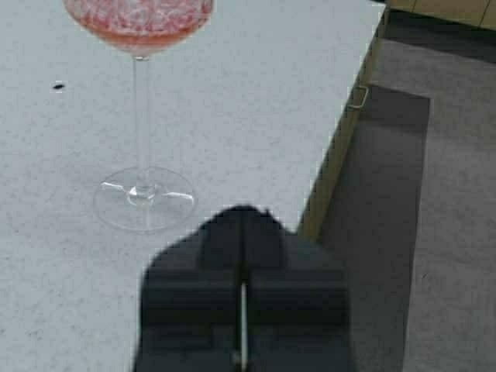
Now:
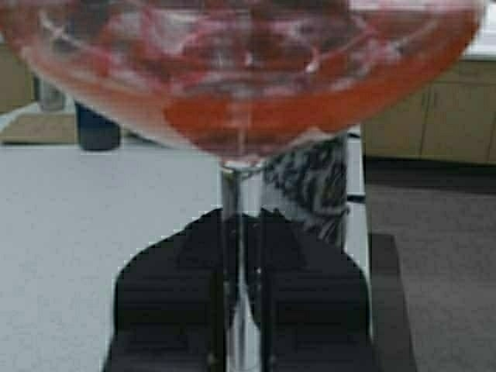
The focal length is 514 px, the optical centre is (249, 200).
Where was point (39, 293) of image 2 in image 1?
[43, 21]
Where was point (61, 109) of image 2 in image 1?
out of view
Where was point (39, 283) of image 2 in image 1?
[45, 14]
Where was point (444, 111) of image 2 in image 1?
out of view
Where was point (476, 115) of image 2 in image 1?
out of view
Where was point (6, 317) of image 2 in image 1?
[10, 32]
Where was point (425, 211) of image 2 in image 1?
[469, 79]
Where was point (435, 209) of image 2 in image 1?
[480, 79]
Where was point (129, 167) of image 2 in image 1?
out of view
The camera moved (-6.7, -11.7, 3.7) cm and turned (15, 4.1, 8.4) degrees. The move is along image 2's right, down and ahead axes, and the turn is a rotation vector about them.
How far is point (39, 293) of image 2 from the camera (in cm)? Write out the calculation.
In image 1: (43, 21)
Lens distortion: small
Corrected for the turn = (43, 21) rotated by (-15, -4.1, -8.4) degrees = (-4, 192)
Parallax in y = 192 - 293 = -101 px
Pixels from centre = 192 - 200 = -8 px
Depth = (focal length * move down - pixels from centre * move ahead) / parallax = (514 * (-11.7) - (-8) * 3.7) / (-101) = (-6013.8 - (-29.6)) / (-101) = -5984.2 / (-101) = 59.2 cm
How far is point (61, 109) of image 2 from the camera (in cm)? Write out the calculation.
In image 1: out of view, so can't triangulate
Depth: about 134.3 cm
